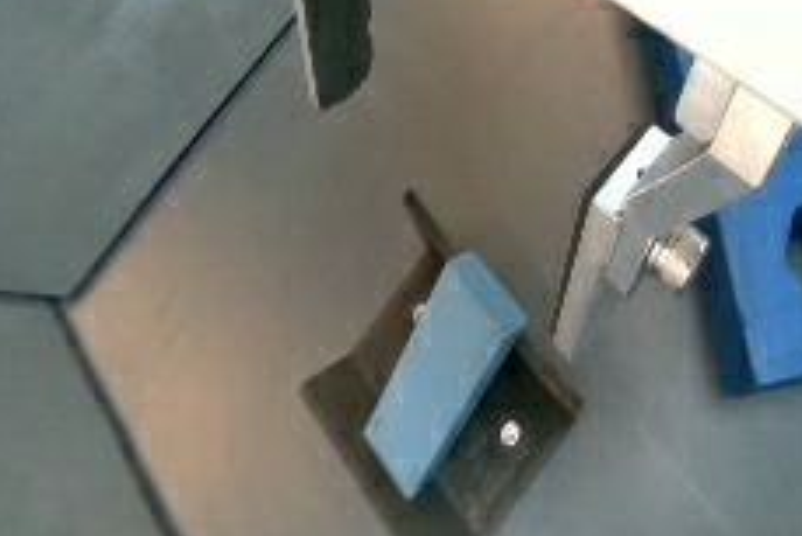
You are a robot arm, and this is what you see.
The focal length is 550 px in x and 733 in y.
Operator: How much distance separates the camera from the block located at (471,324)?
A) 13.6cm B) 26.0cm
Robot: B)
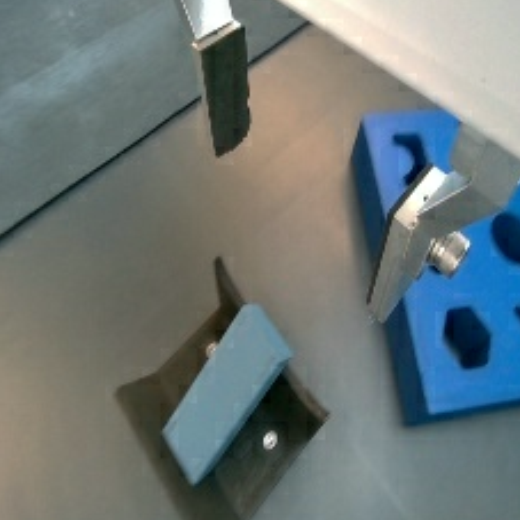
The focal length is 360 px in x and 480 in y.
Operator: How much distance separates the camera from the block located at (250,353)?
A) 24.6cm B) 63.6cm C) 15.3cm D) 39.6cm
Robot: A)
